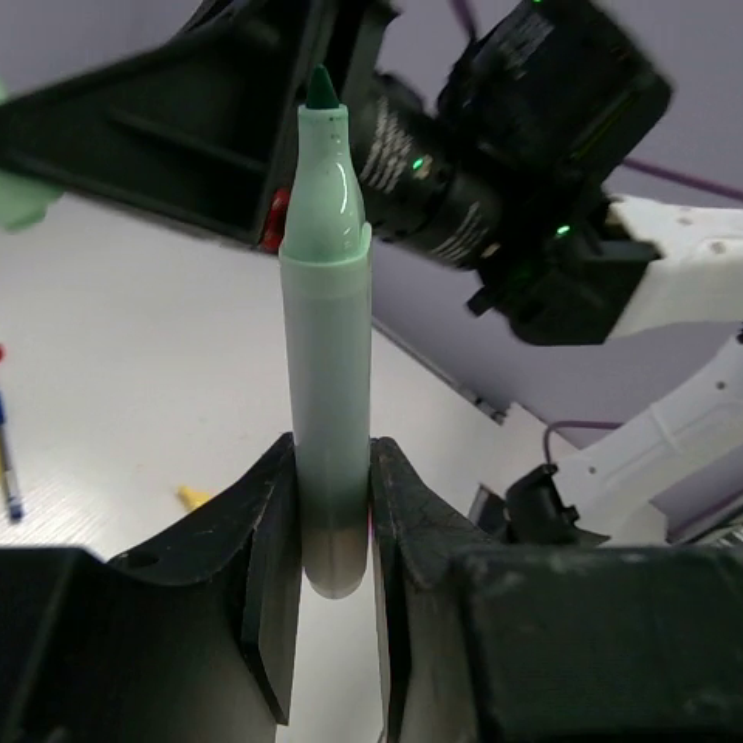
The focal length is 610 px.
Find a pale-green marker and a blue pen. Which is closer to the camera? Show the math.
Pale-green marker: at (324, 256), depth: about 9.0 cm
Blue pen: at (11, 491), depth: about 44.5 cm
Depths: 9.0 < 44.5
Closer: pale-green marker
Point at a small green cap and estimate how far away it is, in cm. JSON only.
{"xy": [321, 99], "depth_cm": 8.5}
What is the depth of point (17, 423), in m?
0.487
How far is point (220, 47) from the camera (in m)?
0.179
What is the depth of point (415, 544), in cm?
8.0
